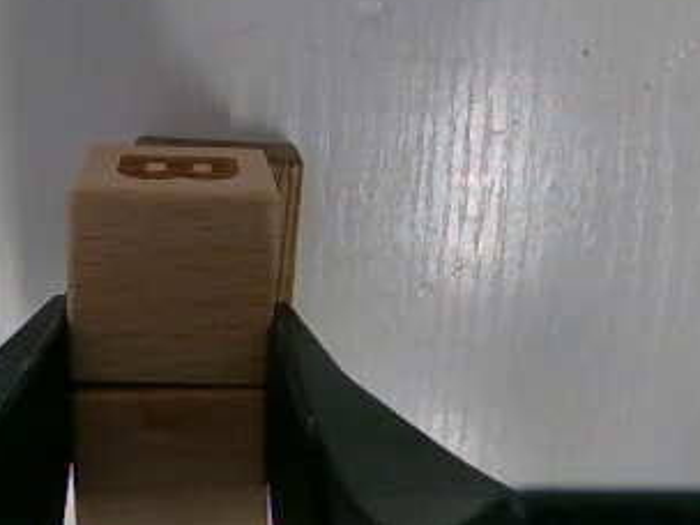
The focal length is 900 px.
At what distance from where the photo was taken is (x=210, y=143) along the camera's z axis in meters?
0.16

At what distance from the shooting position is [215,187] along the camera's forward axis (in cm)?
13.0

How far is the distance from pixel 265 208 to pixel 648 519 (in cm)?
9.9

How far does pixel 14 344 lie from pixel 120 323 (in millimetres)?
17

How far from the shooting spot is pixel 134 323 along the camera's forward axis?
13.0cm

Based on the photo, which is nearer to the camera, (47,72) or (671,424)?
(47,72)

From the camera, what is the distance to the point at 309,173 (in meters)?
0.17

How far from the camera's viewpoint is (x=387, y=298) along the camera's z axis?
181 mm

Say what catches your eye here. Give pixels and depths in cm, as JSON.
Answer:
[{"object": "wood block tower", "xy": [173, 263], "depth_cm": 12.9}]

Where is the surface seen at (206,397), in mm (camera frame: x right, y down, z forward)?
(-22, 20, 134)

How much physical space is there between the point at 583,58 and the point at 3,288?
117 millimetres

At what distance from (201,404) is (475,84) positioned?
0.257 ft

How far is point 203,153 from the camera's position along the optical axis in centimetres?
14.7

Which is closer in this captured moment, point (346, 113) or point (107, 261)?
point (107, 261)

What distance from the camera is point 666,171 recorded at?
0.18 meters

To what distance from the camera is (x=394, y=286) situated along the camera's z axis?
0.18 m

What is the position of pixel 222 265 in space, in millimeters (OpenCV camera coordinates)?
(-19, 0, 131)

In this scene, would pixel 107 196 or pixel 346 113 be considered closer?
pixel 107 196
